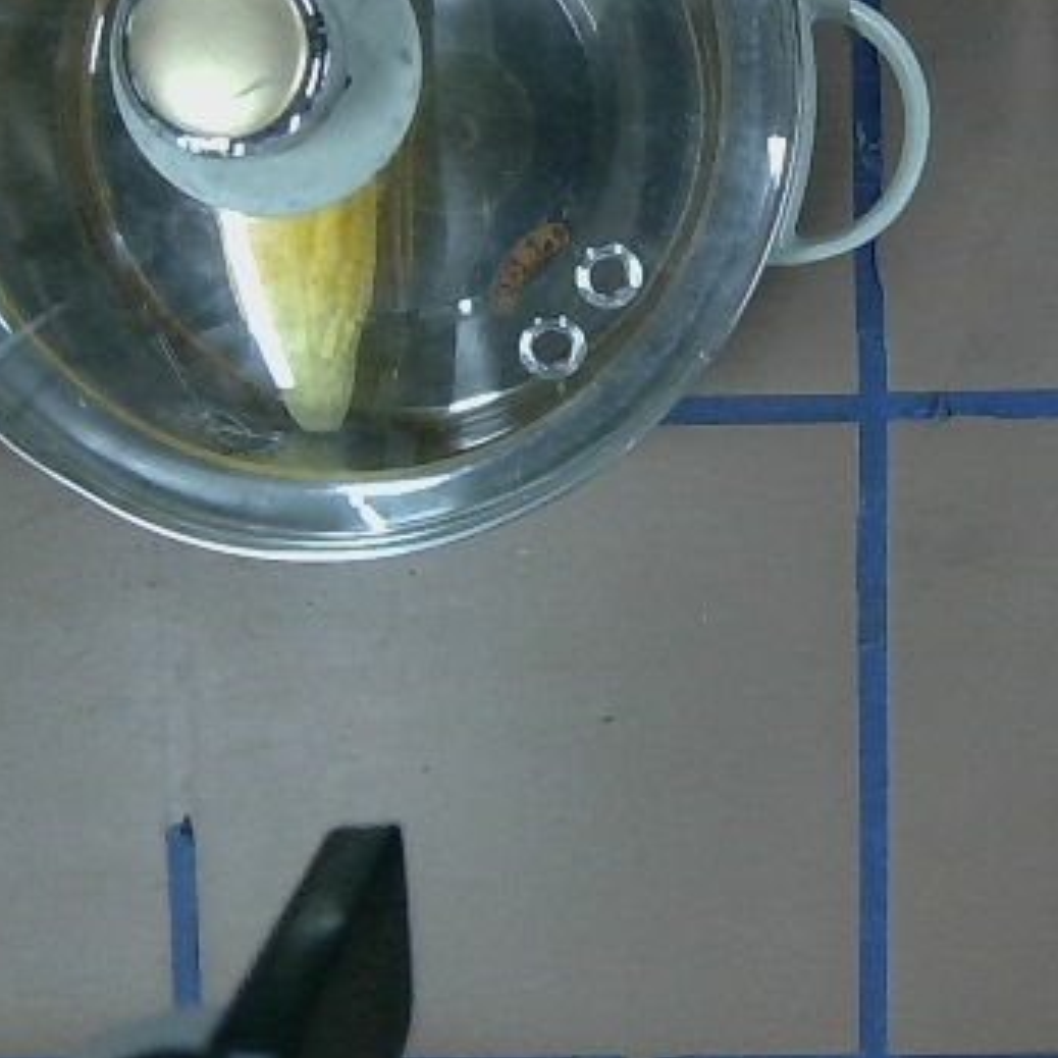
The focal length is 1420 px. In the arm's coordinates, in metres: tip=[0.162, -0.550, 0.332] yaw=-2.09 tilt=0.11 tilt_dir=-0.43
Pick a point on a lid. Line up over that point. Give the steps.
Lid: pixel (322, 35)
Where the gripper would land: (774, 499)
Gap right in the image: about -0.095 m
Gap up in the image: about 0.122 m
Image right, in the arm's axes = (cos(yaw), sin(yaw)) = (cos(-2.09), sin(-2.09)) = (-0.496, -0.868)
Image up, in the arm's axes = (-sin(yaw), cos(yaw)) = (0.868, -0.496)
Move = gap right * image right + gap up * image up = -0.095 * (-0.496, -0.868) + 0.122 * (0.868, -0.496) = (0.153, 0.022) m
Goal = tip + move = (0.162, -0.550) + (0.153, 0.022) = (0.315, -0.528) m
Length of the move = sqrt(0.153^2 + 0.022^2) = 0.155 m
Lined up already (within 0.02 m)? 0.155 >= 0.02, so no
